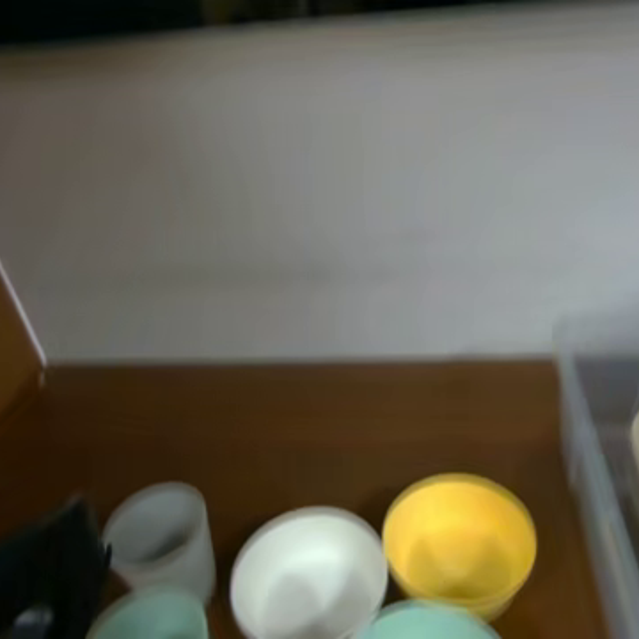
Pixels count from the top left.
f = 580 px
Prompt: If this photo were placed immediately to the left of another photo, would the teal bowl @ (x=158, y=613) be closer to the join than to this photo's outer edge?
Response: no

Prompt: To retreat from the teal bowl @ (x=158, y=613), should a gripper at the image's centre head right or left in the picture?
Response: right

